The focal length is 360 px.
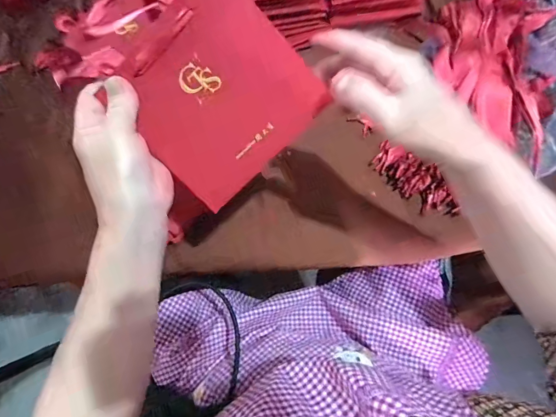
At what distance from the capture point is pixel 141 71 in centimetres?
27.2

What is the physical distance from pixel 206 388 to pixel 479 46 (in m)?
0.541

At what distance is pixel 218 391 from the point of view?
0.395m

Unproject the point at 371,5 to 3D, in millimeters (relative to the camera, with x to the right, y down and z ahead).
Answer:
(141, -314, 565)

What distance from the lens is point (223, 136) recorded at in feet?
0.985

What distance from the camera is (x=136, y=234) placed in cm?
26.1

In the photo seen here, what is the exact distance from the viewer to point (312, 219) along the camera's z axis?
47.2cm

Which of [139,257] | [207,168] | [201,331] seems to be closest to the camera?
[139,257]

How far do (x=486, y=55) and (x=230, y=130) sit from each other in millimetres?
376

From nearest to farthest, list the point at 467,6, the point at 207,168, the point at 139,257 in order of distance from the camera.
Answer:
the point at 139,257, the point at 207,168, the point at 467,6

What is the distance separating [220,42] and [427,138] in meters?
0.175

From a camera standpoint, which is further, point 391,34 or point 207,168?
point 391,34

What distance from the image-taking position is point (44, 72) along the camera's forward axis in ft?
1.645

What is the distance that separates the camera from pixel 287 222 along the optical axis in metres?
0.475

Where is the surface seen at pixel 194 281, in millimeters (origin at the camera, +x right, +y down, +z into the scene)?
(-111, 95, 469)

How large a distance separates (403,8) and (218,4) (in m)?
0.385

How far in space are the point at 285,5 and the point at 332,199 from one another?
285 millimetres

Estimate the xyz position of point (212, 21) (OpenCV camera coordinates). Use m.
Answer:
(-0.053, -0.150, 0.282)

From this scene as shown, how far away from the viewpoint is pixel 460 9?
0.526 m

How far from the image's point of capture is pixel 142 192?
0.855 ft

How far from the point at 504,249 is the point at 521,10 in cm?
36.1

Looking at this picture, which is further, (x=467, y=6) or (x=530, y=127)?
(x=467, y=6)
